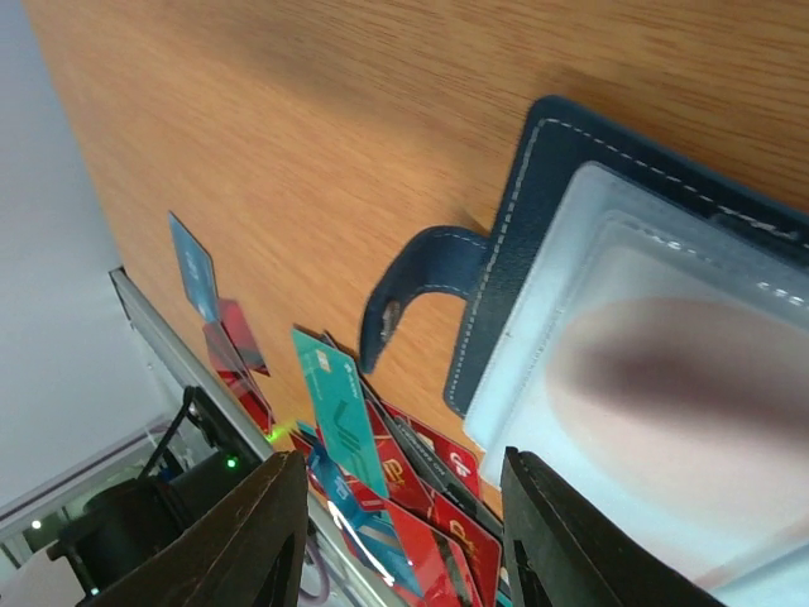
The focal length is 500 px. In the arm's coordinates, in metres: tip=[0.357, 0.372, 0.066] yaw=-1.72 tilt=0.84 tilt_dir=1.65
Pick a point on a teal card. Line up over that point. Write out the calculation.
Teal card: at (330, 369)
Spot straight below the gripper: (526, 378)
Offset right in the image ≈ -0.106 m
Offset up in the image ≈ -0.079 m
Image right, in the arm's axes = (cos(yaw), sin(yaw)) = (cos(-1.72), sin(-1.72)) = (-0.149, -0.989)
Image up, in the arm's axes = (-sin(yaw), cos(yaw)) = (0.989, -0.149)
Move = offset right × image right + offset up × image up = -0.106 × (-0.149, -0.989) + (-0.079) × (0.989, -0.149) = (-0.062, 0.117) m
Target = tip + move = (0.357, 0.372) + (-0.062, 0.117) = (0.295, 0.489) m
Length of the move = √((-0.062)² + 0.117²) = 0.132 m
Lined up already (within 0.02 m)? 0.132 ≥ 0.02, so no
